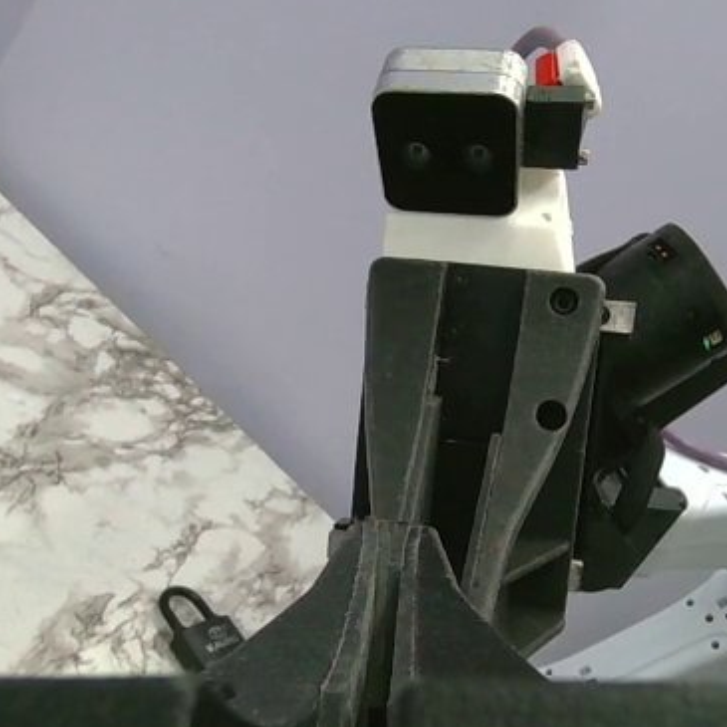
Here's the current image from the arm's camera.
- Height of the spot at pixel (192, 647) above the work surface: 0.021 m.
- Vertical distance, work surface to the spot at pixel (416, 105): 0.428 m.
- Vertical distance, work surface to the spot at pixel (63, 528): 0.000 m.
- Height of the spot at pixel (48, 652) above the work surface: 0.000 m.
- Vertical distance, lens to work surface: 0.451 m.
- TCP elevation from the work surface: 0.377 m.
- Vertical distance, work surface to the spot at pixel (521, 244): 0.418 m.
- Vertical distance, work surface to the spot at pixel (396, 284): 0.391 m.
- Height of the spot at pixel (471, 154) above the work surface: 0.427 m.
